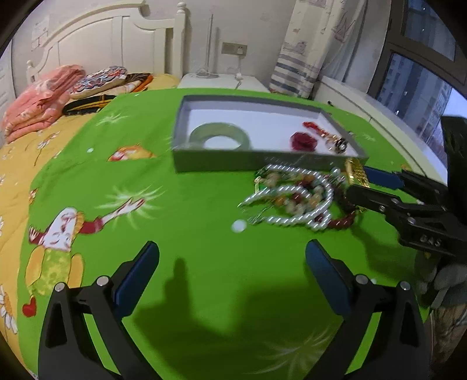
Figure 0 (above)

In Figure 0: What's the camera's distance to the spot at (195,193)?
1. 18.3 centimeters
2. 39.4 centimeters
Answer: 1. 18.3 centimeters
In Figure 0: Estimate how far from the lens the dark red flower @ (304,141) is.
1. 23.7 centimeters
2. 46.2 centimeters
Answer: 1. 23.7 centimeters
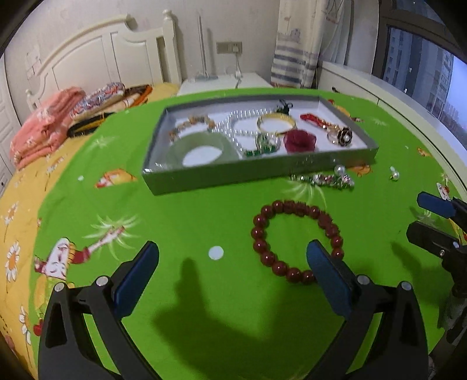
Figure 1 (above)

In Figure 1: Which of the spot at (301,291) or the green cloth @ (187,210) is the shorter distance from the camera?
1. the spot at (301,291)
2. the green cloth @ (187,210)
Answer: 1. the spot at (301,291)
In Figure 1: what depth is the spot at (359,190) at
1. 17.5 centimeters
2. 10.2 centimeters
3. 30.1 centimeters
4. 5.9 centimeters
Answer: 1. 17.5 centimeters
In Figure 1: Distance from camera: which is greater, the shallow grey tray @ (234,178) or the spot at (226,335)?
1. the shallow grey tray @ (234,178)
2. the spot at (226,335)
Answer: 1. the shallow grey tray @ (234,178)
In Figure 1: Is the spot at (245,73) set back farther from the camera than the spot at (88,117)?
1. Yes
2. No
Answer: 1. Yes
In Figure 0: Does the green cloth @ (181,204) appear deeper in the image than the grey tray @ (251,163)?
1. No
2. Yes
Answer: 1. No
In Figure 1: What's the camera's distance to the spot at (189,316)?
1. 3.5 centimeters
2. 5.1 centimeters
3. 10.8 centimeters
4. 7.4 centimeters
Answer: 3. 10.8 centimeters
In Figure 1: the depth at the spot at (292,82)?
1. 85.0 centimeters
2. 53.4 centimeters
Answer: 1. 85.0 centimeters
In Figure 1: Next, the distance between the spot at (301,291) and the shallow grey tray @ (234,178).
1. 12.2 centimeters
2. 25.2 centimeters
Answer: 1. 12.2 centimeters
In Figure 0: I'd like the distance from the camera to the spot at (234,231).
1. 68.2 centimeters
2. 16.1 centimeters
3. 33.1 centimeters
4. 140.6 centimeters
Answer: 2. 16.1 centimeters
